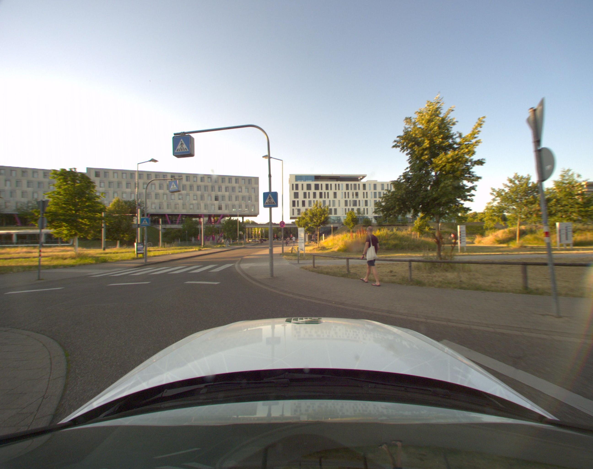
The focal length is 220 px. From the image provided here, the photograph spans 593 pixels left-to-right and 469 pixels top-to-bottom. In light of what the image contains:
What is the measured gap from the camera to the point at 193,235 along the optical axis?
68.2 meters

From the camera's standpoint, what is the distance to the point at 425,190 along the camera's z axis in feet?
30.2

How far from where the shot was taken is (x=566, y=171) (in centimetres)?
2379

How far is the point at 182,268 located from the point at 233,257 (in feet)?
23.1

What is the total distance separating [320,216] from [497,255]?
1445 cm

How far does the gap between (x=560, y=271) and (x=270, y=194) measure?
11025 millimetres

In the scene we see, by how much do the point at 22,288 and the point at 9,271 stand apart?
6.54m

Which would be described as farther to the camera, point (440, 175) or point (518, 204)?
point (518, 204)

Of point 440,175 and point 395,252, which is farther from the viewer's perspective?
point 395,252

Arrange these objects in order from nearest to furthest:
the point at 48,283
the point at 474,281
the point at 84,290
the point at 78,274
the point at 474,281
the point at 84,290
the point at 48,283
the point at 78,274

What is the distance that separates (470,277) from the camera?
281 inches

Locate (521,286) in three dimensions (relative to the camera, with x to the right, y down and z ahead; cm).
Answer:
(558, 132, 560)

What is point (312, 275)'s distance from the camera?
914 centimetres

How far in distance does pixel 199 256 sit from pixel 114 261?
749cm

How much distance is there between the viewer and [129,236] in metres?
47.0

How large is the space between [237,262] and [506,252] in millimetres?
20191

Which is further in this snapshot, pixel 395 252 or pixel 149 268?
pixel 395 252

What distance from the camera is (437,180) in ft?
28.5

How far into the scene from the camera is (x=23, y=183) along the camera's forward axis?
258 ft

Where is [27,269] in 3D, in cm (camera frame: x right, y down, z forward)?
(-1600, 211, 1299)

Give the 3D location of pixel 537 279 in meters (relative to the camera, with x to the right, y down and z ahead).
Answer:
(7.55, 1.45, 7.08)

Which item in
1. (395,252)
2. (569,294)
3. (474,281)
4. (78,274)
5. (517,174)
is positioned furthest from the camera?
(517,174)

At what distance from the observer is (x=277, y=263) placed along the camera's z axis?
13302 mm
